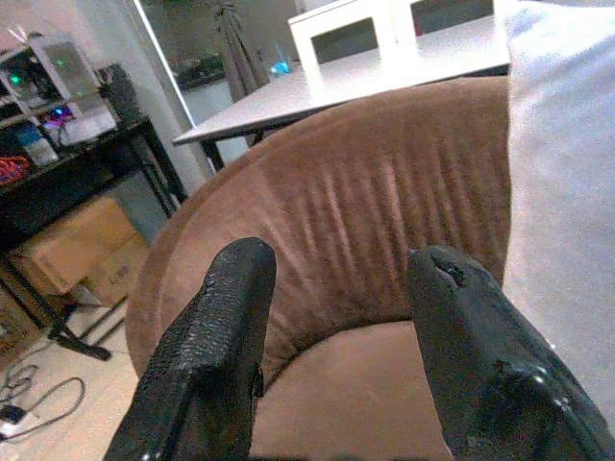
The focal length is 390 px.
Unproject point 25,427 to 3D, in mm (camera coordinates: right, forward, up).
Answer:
(-951, 1322, -654)

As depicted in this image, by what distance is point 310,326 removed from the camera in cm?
69.1

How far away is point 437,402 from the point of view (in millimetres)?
80

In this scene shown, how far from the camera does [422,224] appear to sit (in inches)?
24.15

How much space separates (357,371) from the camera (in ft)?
2.011

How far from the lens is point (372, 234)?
2.101 ft

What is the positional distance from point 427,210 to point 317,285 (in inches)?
8.67

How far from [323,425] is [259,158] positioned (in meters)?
0.435

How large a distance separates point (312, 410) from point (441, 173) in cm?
40.3

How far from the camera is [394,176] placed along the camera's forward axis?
24.43 inches

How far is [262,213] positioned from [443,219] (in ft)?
0.948

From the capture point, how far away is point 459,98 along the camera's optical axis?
595mm

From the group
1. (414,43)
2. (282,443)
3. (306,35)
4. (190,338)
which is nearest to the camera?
(190,338)

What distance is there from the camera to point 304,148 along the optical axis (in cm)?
66.8

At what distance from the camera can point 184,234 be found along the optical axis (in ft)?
2.047

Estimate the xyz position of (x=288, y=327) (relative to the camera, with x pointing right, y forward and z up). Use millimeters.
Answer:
(-33, 672, -161)

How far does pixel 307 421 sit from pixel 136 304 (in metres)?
0.301

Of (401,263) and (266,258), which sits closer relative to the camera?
(266,258)

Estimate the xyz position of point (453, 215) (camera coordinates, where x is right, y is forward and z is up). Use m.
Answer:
(0.221, 0.593, 0.027)

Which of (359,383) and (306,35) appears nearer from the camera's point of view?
(359,383)

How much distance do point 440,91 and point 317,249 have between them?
1.059 ft

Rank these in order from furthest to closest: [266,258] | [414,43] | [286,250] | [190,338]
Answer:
1. [414,43]
2. [286,250]
3. [266,258]
4. [190,338]

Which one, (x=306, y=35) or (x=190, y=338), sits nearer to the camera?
(x=190, y=338)
